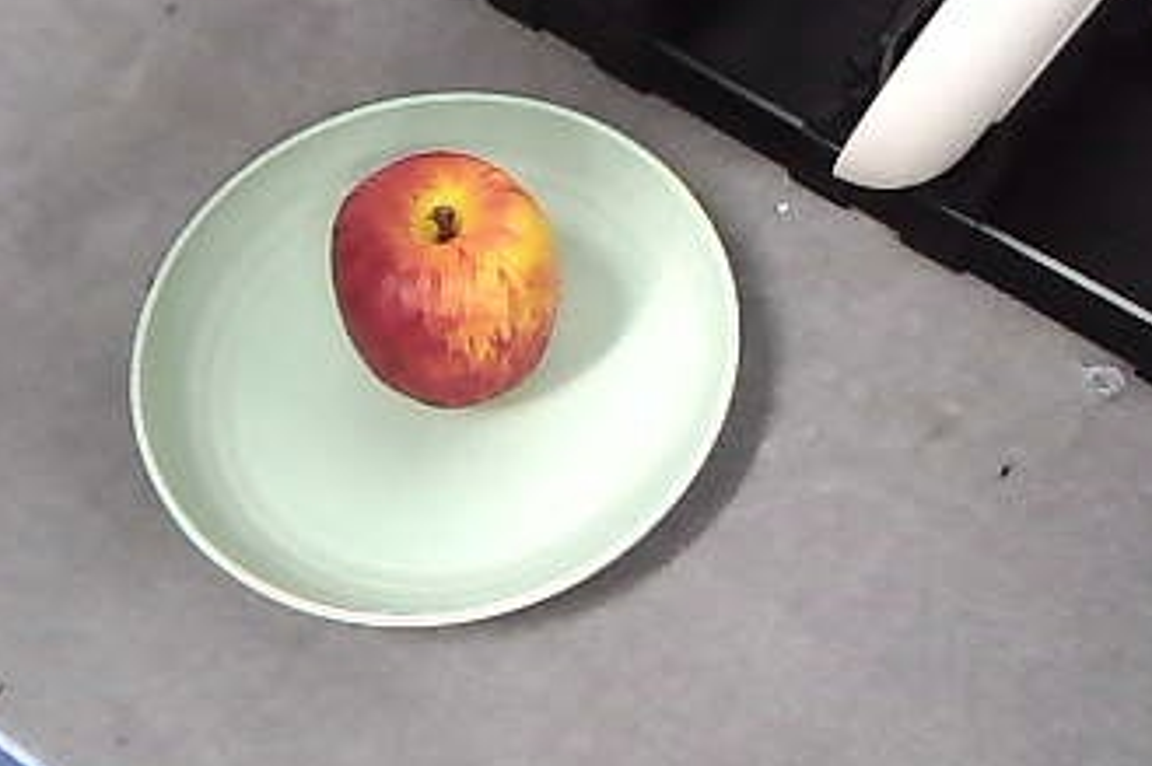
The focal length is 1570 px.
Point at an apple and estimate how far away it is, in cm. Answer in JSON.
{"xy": [446, 264], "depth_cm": 47.2}
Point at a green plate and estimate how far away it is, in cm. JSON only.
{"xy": [355, 501], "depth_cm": 51.6}
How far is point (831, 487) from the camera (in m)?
0.505
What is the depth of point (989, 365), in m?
0.514
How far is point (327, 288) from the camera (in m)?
0.551
